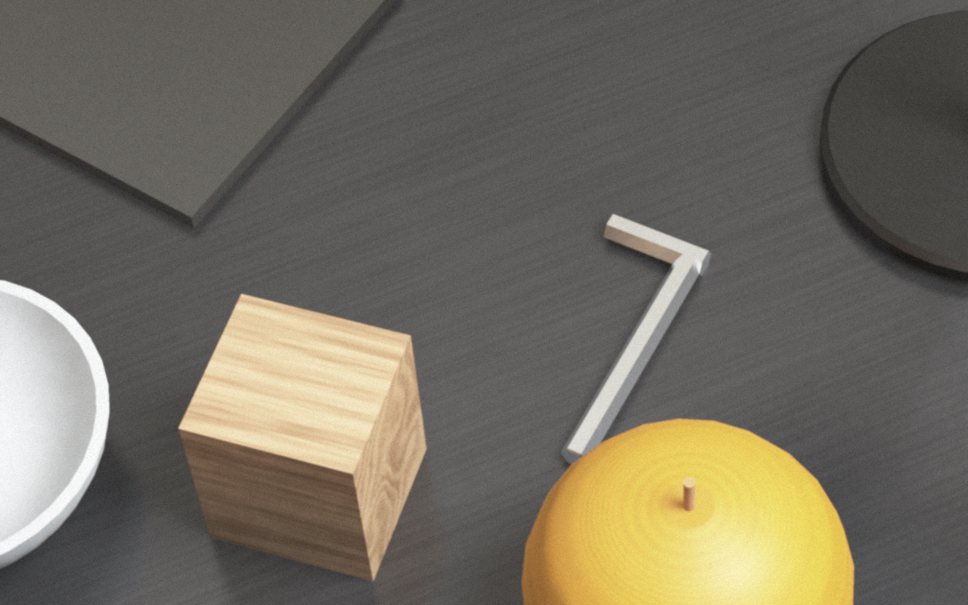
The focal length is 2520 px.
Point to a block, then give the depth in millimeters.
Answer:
(305, 435), 582 millimeters

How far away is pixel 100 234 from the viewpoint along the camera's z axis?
684mm

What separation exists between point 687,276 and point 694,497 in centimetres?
12.7

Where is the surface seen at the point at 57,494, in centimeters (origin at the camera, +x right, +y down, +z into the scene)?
(-10.6, 4.8, 62.6)

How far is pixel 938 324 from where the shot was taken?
651 millimetres

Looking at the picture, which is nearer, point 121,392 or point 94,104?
point 121,392

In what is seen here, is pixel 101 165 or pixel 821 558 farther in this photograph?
pixel 101 165

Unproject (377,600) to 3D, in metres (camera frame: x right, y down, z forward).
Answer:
(-0.026, 0.073, 0.614)

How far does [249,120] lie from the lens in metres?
0.697

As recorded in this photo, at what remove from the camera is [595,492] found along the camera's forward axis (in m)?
0.554

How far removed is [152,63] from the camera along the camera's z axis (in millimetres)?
711

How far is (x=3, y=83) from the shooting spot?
0.710 meters

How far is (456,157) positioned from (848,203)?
0.354ft

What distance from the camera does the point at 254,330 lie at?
0.600 metres

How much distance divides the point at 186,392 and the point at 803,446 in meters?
0.159

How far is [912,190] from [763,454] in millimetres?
135

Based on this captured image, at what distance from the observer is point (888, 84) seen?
688mm

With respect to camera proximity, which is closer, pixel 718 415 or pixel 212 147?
pixel 718 415
